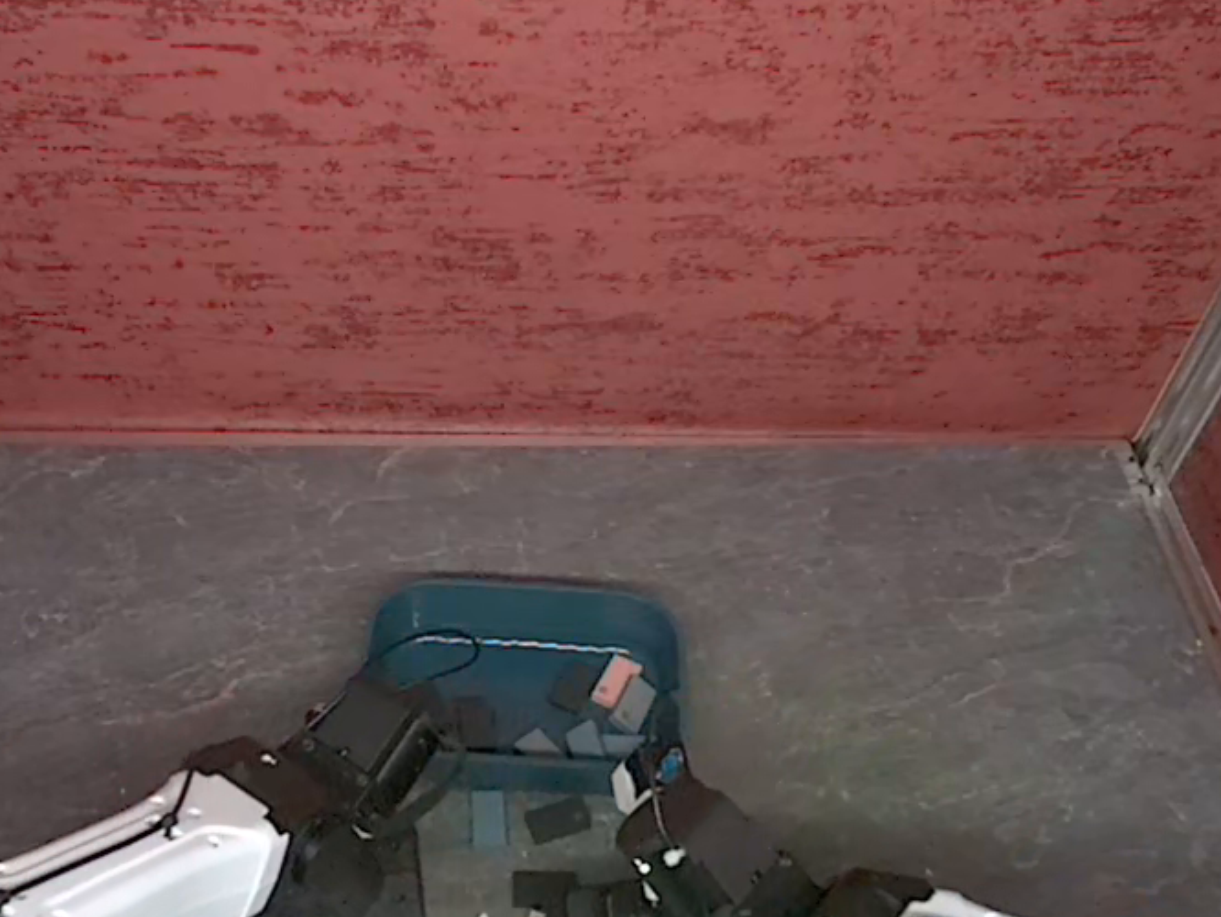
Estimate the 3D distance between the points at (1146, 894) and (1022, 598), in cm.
27.4
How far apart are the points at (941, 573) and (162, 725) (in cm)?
67.0
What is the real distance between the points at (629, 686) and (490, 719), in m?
0.11
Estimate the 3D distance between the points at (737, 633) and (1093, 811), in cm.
29.8
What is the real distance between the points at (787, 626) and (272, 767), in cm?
58.0
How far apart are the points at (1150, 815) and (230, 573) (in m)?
0.75
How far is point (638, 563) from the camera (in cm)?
114.5
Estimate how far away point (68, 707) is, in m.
1.05
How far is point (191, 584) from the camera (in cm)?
112.7
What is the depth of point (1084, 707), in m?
1.06
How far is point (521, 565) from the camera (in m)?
1.14
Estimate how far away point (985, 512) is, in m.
1.19
